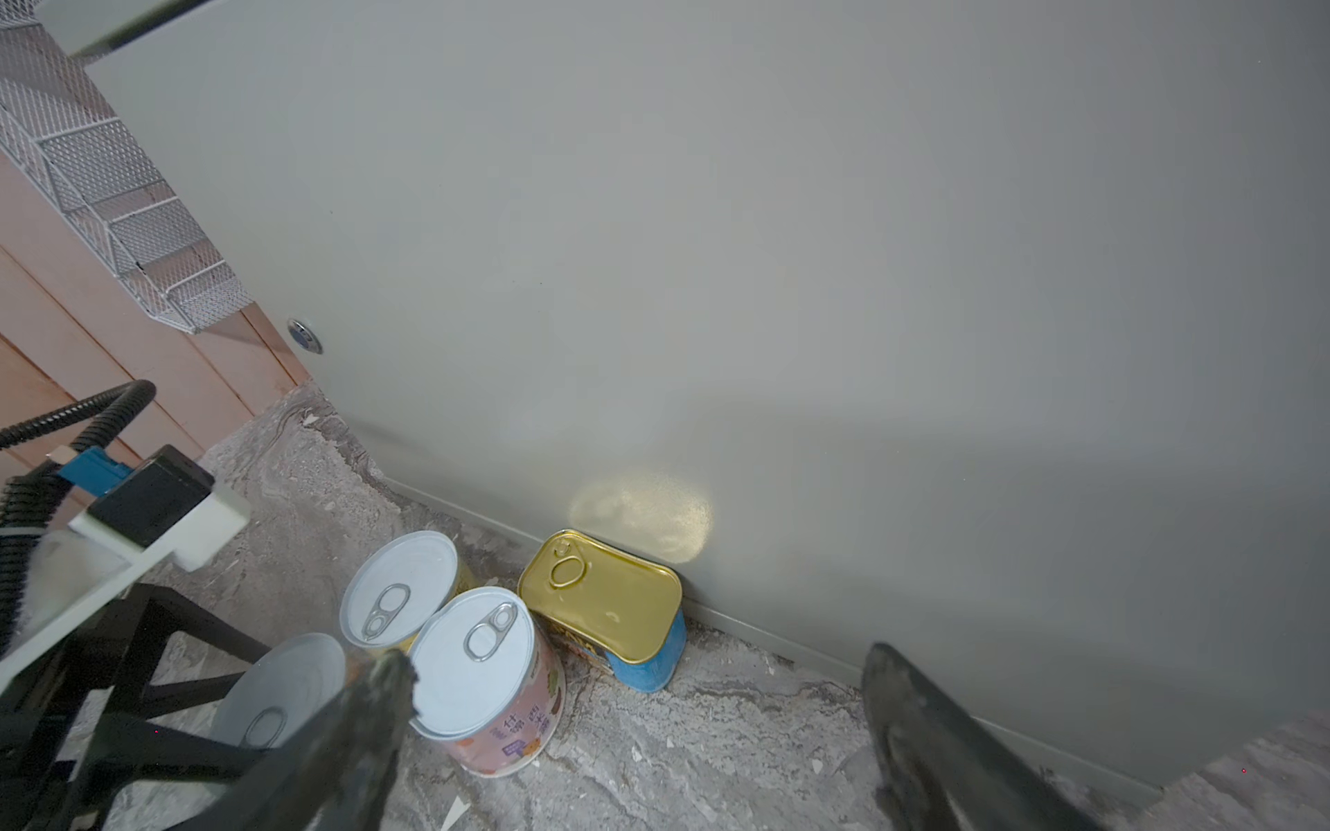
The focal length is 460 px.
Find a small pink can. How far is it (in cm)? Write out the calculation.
Position in the image: (482, 656)
Opposite edges: (426, 622), (547, 743)
Size in the image = sqrt((547 - 426)^2 + (743 - 622)^2) = 171 px
Physical size ≈ 9.4 cm
Depth = focal length * physical size / size in the image = 460 * 9.4 / 171 = 25.3 cm
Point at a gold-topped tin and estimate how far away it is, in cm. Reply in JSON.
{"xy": [598, 590], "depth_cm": 27.9}
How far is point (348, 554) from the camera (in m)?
0.406
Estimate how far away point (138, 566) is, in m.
0.193
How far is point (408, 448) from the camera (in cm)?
36.7
